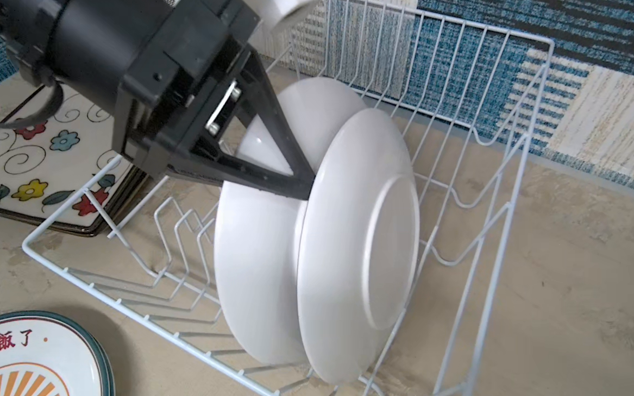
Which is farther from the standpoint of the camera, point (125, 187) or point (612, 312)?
point (125, 187)

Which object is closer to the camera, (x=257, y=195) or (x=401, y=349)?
(x=257, y=195)

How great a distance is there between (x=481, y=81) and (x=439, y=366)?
34.8 centimetres

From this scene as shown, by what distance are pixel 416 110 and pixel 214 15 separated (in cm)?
42.3

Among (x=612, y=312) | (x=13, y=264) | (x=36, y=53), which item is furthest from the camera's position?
(x=13, y=264)

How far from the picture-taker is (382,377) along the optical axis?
32.8 cm

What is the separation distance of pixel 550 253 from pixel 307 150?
324mm

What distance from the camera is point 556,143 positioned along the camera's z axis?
0.49 meters

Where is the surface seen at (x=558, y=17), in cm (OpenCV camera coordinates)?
(26.3, -18.2, 41.4)

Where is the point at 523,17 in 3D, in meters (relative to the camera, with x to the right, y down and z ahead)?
(0.234, -0.190, 0.430)

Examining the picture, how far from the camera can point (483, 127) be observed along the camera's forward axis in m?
0.53

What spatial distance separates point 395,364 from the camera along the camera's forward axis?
1.094ft

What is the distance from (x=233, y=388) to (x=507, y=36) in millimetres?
471

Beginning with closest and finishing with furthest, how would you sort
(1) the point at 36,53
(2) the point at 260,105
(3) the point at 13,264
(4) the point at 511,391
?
(1) the point at 36,53 < (2) the point at 260,105 < (4) the point at 511,391 < (3) the point at 13,264

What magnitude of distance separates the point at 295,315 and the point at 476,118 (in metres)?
0.42

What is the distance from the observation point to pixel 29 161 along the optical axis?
1.497 ft

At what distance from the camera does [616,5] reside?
0.38 m

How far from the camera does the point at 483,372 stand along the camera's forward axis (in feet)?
1.07

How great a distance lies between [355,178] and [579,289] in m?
0.30

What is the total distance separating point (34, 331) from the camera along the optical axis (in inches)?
13.33

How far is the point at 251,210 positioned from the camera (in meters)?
0.22

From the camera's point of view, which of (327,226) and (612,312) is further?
(612,312)

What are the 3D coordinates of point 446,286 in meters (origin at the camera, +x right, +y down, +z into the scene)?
(0.136, 0.087, 0.380)
